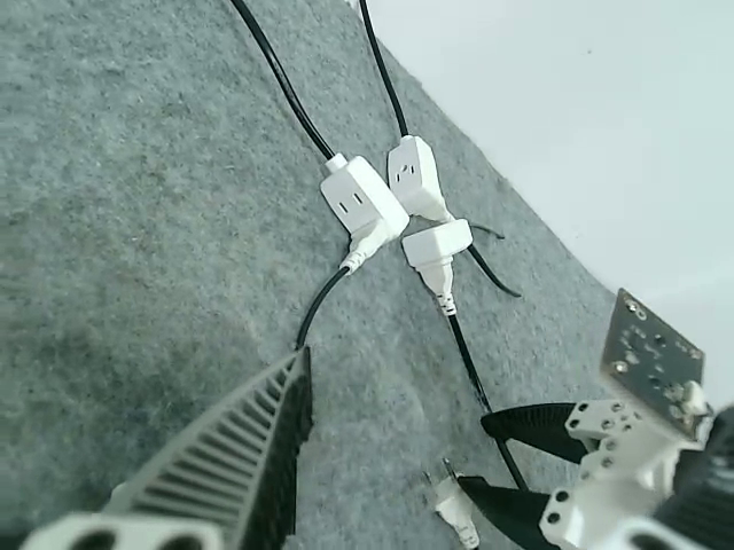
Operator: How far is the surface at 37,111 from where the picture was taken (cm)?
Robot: I'd estimate 18.3 cm.
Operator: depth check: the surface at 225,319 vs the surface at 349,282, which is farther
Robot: The surface at 349,282 is the more distant one.
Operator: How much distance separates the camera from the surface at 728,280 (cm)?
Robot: Estimated at 68.0 cm.
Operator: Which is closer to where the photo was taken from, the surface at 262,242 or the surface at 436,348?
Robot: It looks like the surface at 262,242 is nearer.
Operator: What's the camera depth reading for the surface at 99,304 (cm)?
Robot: It's roughly 17.6 cm from the lens.
